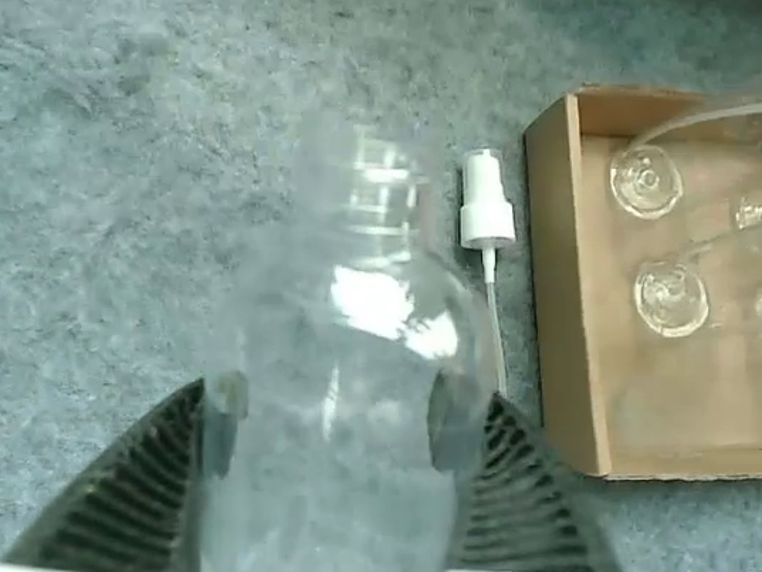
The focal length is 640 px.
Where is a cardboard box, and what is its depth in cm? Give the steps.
Position in the image: (552, 297)
Edge pixels: (642, 87), (642, 479)
Span in the image = 479 - 87 = 392 px
True span ≈ 15.8 cm
Depth = focal length * true span / span in the image = 640 * 15.8 / 392 = 25.8 cm
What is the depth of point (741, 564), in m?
0.283
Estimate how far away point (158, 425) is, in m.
0.105
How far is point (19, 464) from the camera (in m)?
0.245
